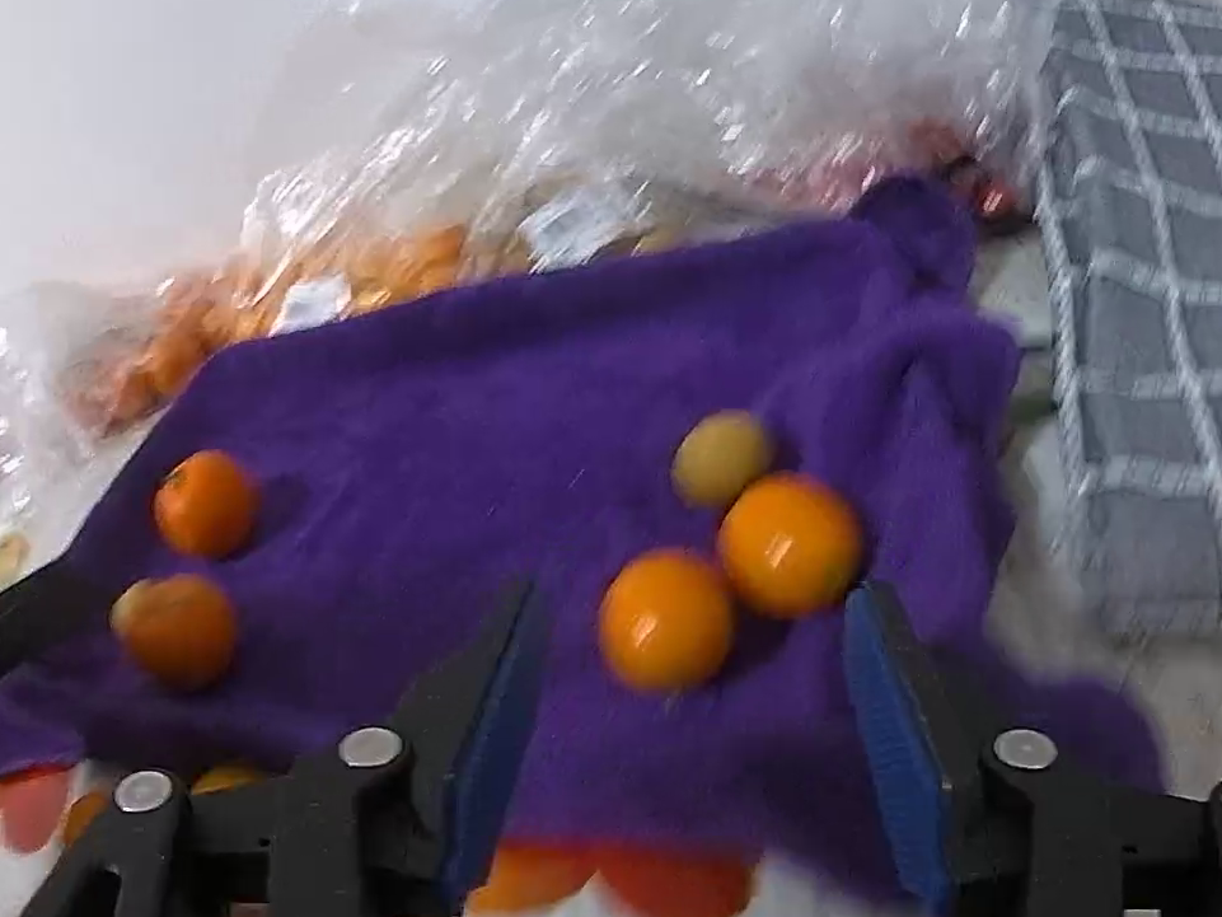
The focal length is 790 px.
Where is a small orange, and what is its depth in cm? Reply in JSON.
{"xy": [791, 546], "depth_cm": 18.3}
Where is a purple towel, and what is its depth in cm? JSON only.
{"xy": [444, 448], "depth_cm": 29.1}
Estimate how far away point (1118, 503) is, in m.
0.171
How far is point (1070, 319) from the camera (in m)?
0.231
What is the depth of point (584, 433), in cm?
27.7
